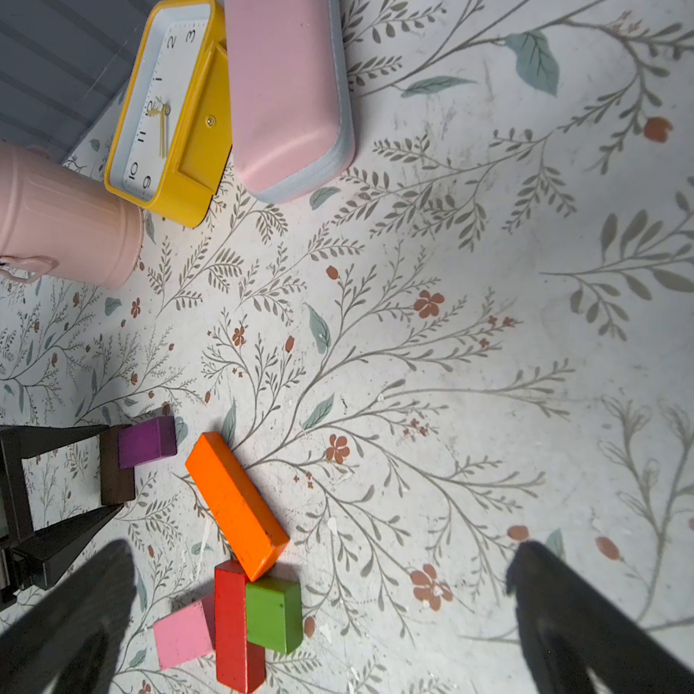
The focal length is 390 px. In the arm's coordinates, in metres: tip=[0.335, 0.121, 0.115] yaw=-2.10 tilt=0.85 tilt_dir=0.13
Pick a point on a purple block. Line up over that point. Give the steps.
Purple block: pixel (147, 442)
Where the gripper would land: (461, 493)
Gap right in the picture ≈ -0.237 m
Gap up in the picture ≈ 0.012 m
Picture right, in the arm's axes = (cos(yaw), sin(yaw)) = (cos(-2.10), sin(-2.10)) = (-0.505, -0.863)
Picture up, in the arm's axes = (-sin(yaw), cos(yaw)) = (0.863, -0.505)
Move = gap right · picture right + gap up · picture up = -0.237 · (-0.505, -0.863) + 0.012 · (0.863, -0.505) = (0.130, 0.198) m
New position = tip + move = (0.335, 0.121) + (0.130, 0.198) = (0.465, 0.319) m
Length of the move = √(0.130² + 0.198²) = 0.237 m
Lined up already (within 0.02 m)? 0.237 ≥ 0.02, so no
